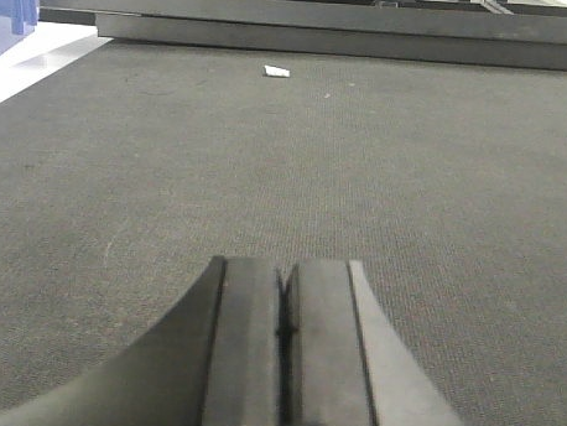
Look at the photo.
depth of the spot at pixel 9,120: 0.62 metres
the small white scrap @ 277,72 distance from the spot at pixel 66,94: 0.28 metres
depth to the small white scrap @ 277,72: 0.83 metres
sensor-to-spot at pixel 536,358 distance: 0.33 metres
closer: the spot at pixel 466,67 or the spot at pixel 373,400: the spot at pixel 373,400
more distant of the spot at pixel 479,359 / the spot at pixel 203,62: the spot at pixel 203,62
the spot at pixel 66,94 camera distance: 0.71 metres
